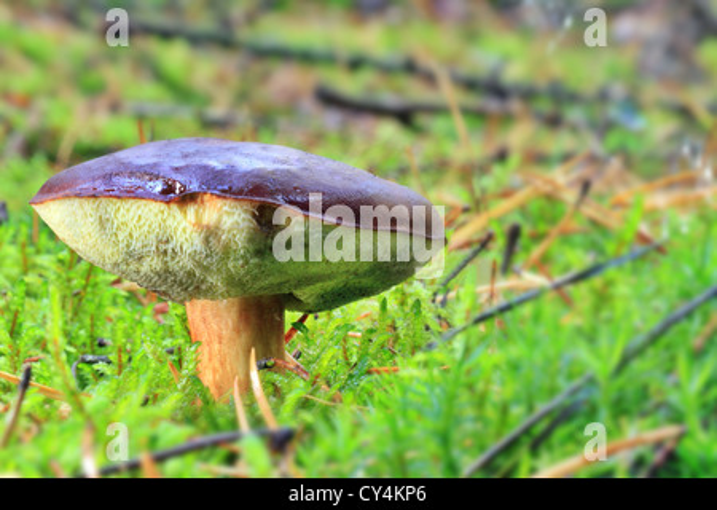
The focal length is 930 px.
**Question:** How much does the mushroom at pixel (241, 238) measure along its longest side? Use a full sentence.
**Answer:** Along its longest axis, the mushroom at pixel (241, 238) measures 8.7 centimetres.

**Question:** For my lab report, what is the width of the dead grass blade at pixel (612, 451)? Use a full sentence.
**Answer:** The dead grass blade at pixel (612, 451) is approximately 0.3 centimetres in width.

